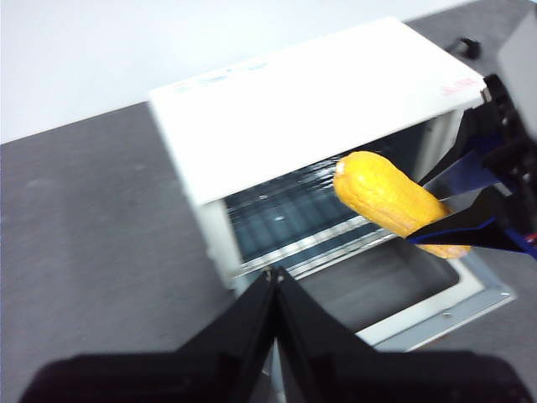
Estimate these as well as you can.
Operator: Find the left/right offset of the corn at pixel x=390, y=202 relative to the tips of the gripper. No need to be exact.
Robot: right: 0.09 metres
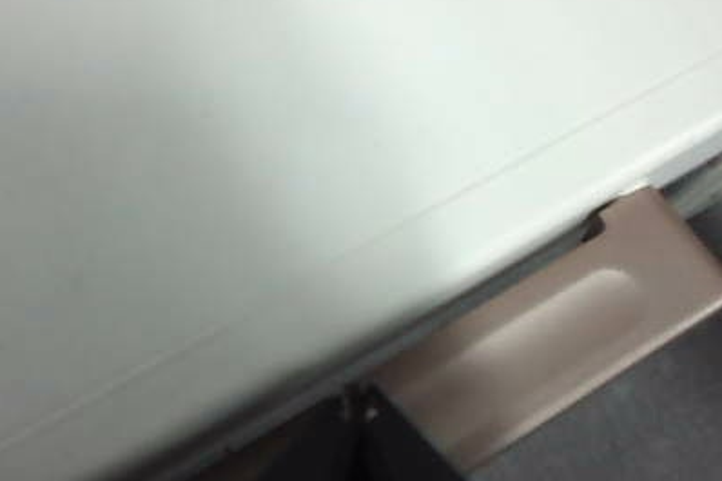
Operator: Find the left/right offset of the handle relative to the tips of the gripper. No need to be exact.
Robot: right: 0.03 metres
